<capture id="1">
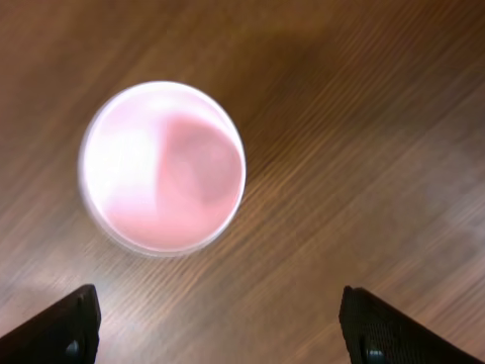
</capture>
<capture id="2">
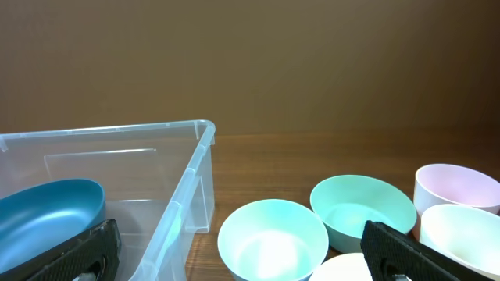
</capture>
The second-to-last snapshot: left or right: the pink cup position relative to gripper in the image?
left
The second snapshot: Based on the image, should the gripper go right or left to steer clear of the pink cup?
left
